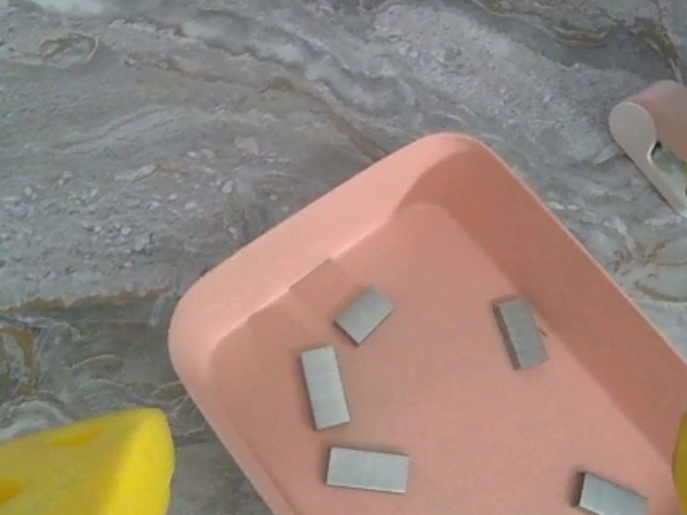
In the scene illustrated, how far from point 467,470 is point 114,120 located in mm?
190

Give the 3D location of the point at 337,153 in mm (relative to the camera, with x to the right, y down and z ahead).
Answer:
(-2, -44, 269)

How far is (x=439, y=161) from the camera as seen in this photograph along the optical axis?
23.8 cm

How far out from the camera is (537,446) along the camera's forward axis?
9.13 inches

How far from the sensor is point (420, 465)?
0.225 meters

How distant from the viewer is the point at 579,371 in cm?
24.4

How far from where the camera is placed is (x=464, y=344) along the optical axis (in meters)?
0.242

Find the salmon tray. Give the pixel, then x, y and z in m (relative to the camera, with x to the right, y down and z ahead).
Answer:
(235, 303), at (-0.037, 0.016, 0.230)

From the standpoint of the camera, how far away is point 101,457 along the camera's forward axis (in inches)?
3.17

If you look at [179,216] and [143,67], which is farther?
[143,67]

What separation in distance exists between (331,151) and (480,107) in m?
0.075

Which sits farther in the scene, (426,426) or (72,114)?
(72,114)

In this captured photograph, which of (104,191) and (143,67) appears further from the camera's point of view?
(143,67)

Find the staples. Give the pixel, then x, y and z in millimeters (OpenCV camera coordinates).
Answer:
(323, 384), at (-6, 44, 226)

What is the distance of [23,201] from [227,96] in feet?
0.286

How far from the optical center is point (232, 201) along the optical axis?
0.254 m

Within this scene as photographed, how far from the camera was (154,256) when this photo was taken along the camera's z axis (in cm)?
24.2

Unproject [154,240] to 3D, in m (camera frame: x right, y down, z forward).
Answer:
(-0.069, -0.007, 0.245)

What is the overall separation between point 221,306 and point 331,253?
0.159ft
